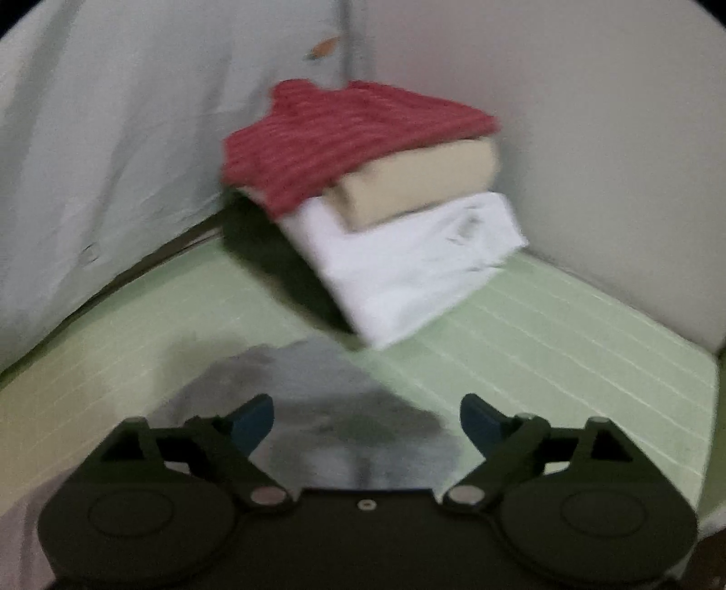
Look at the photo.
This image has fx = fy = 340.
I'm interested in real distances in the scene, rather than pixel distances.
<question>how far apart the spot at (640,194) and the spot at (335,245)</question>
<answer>30.7 centimeters</answer>
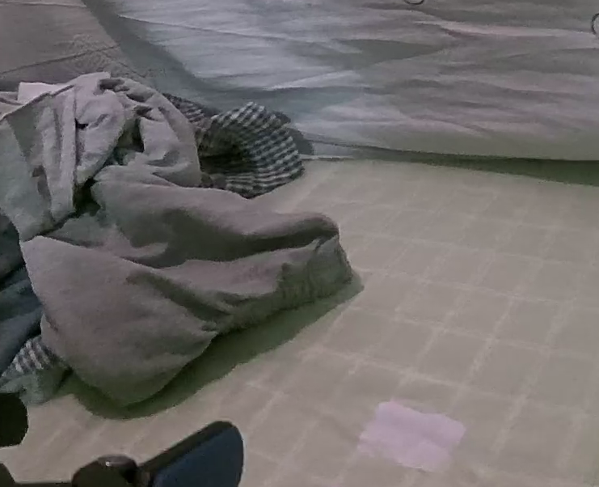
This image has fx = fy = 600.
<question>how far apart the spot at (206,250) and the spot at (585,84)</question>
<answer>33.8 centimeters</answer>
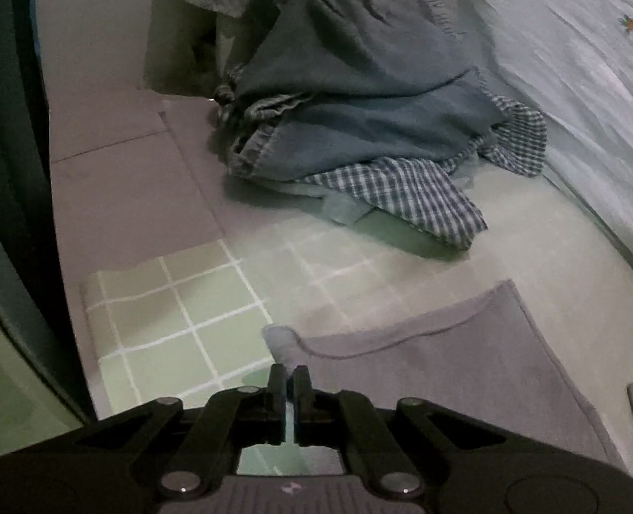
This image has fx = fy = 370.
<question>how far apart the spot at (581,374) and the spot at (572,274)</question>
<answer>13.4 centimeters</answer>
